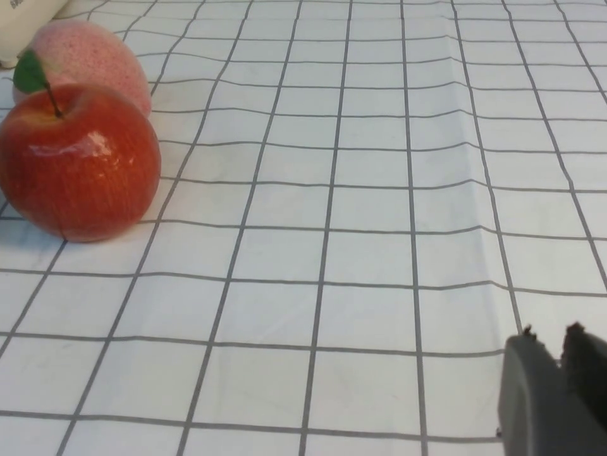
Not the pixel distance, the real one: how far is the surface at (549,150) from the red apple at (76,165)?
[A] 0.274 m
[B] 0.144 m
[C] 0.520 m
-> A
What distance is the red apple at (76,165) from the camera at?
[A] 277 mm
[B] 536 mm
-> A
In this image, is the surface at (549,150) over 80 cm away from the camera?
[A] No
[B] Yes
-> A
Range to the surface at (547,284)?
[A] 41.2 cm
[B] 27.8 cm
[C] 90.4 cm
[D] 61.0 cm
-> B
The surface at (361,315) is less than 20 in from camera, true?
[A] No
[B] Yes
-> B
